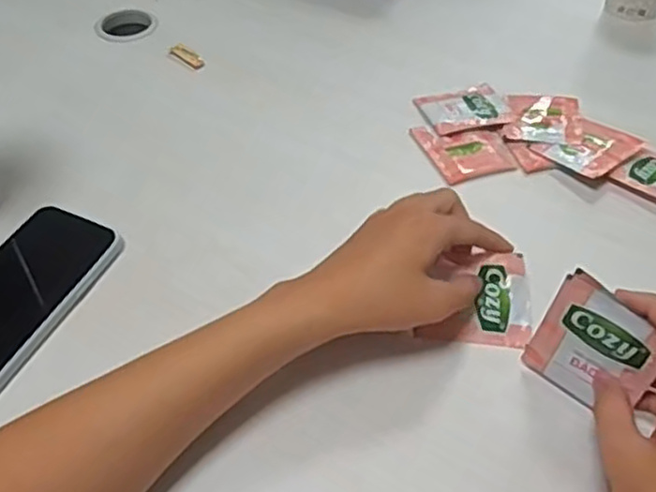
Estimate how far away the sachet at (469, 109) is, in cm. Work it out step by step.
Edge pixels: (424, 119), (505, 101)
Actual size ≈ 7.6 cm
Size in the image = √((505 - 424)² + (119 - 101)²) = 83 px
Focal length ≈ 690 px
Depth = focal length × actual size / size in the image = 690 × 7.6 / 83 = 63.2 cm
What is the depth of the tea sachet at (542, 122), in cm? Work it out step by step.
Edge pixels: (503, 128), (581, 128)
Actual size ≈ 6.9 cm
Size in the image = 581 - 503 = 78 px
Depth = focal length × actual size / size in the image = 690 × 6.9 / 78 = 61.0 cm
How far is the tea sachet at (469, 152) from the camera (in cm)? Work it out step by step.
Edge pixels: (409, 129), (517, 167)
Actual size ≈ 9.9 cm
Size in the image = √((517 - 409)² + (167 - 129)²) = 114 px
Depth = focal length × actual size / size in the image = 690 × 9.9 / 114 = 59.9 cm
